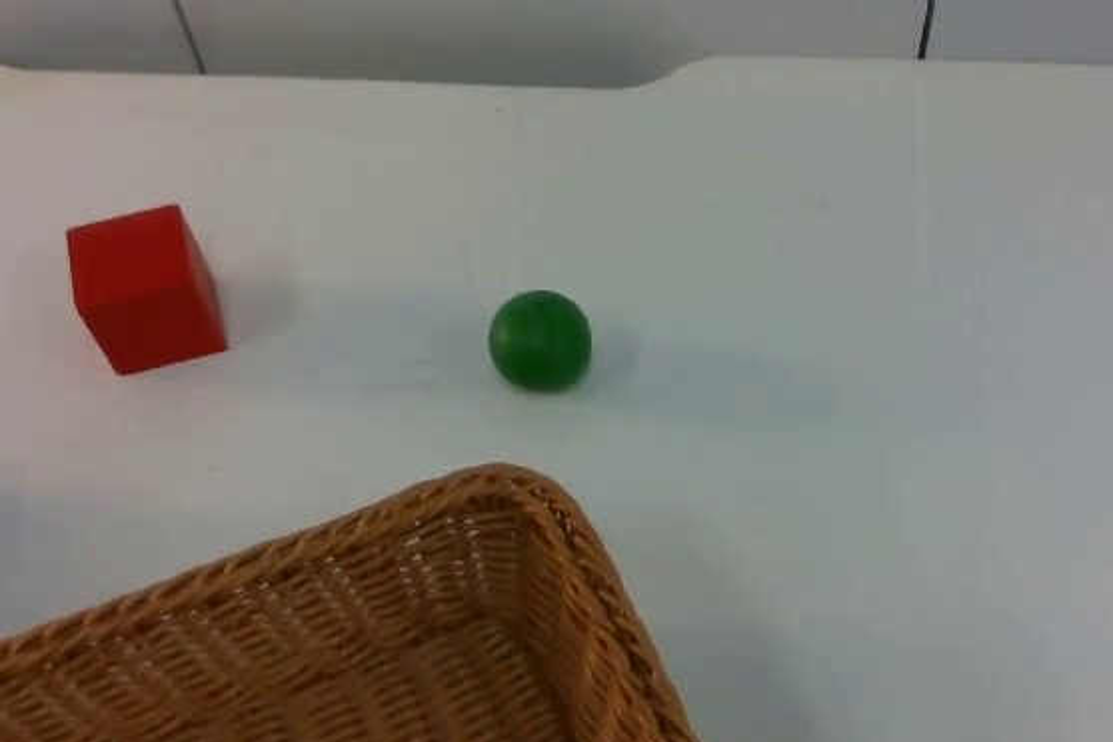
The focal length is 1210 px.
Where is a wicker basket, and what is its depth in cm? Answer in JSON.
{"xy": [602, 581], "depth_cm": 41.7}
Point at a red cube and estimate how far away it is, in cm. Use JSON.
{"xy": [146, 287], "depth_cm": 51.8}
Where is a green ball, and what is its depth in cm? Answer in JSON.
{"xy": [542, 337], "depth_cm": 51.8}
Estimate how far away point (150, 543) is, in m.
0.507
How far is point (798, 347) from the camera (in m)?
0.556
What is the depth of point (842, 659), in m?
0.470
